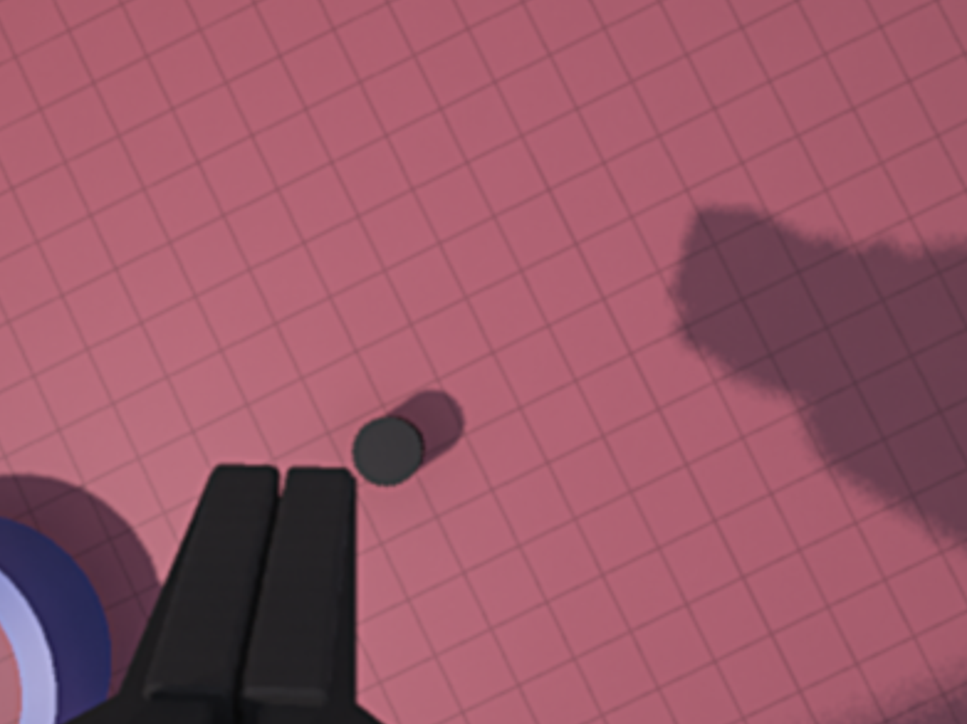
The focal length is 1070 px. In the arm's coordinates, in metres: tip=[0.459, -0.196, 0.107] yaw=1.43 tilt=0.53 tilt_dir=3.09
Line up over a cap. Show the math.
Cap: at (387, 450)
Going straight down, the gripper lands at: (389, 470)
Gap right in the image ≈ -0.002 m
Gap up in the image ≈ 0.006 m
Image right, in the arm's axes = (cos(yaw), sin(yaw)) = (cos(1.43), sin(1.43)) = (0.140, 0.990)
Image up, in the arm's axes = (-sin(yaw), cos(yaw)) = (-0.990, 0.140)
Move = gap right × image right + gap up × image up = -0.002 × (0.140, 0.990) + 0.006 × (-0.990, 0.140) = (-0.006, -0.001) m
Target = tip + move = (0.459, -0.196) + (-0.006, -0.001) = (0.453, -0.197) m
Length of the move = √((-0.006)² + (-0.001)²) = 0.006 m
Lined up before moving (within 0.02 m)? 0.006 < 0.02, so yes
